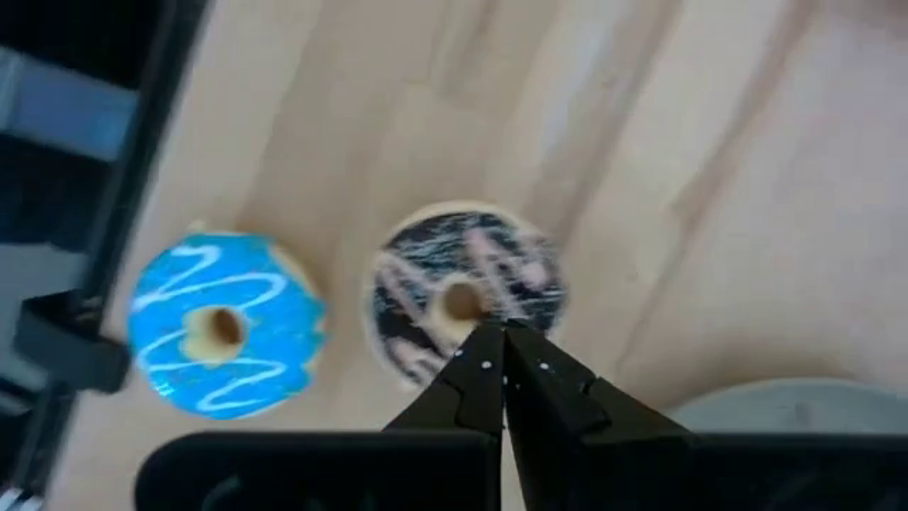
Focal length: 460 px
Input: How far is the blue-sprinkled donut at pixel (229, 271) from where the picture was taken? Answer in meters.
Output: Estimated at 0.185 meters.
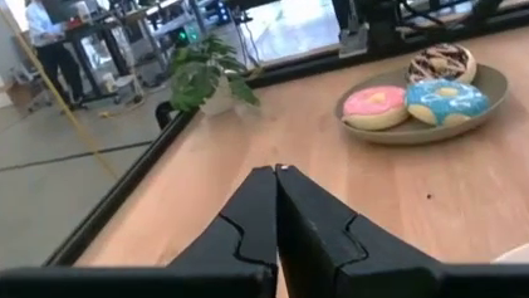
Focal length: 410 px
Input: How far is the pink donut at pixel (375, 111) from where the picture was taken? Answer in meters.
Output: Estimated at 0.476 meters.
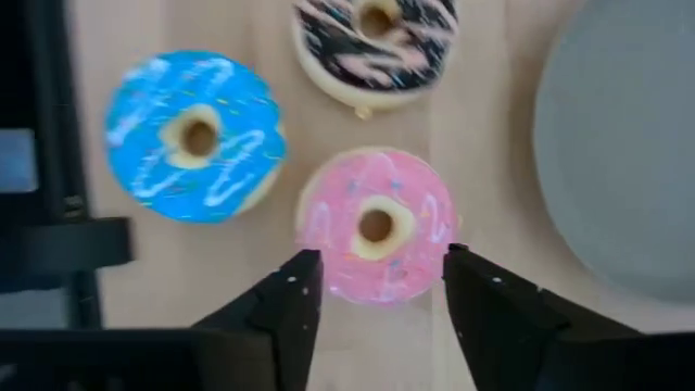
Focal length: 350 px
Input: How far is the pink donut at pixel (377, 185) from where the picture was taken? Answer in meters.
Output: Estimated at 0.175 meters.
